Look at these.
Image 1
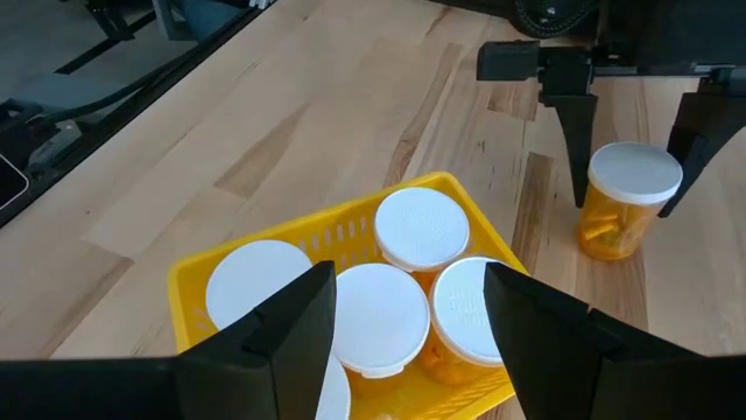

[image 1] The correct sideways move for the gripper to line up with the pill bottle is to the right.
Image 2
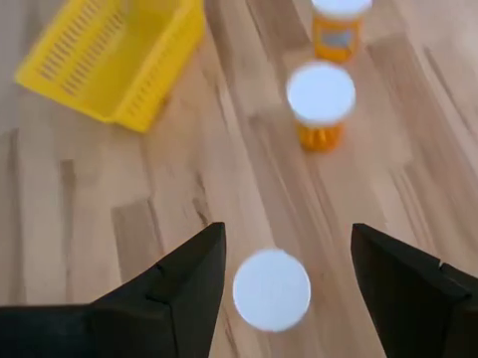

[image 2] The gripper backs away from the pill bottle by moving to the left.
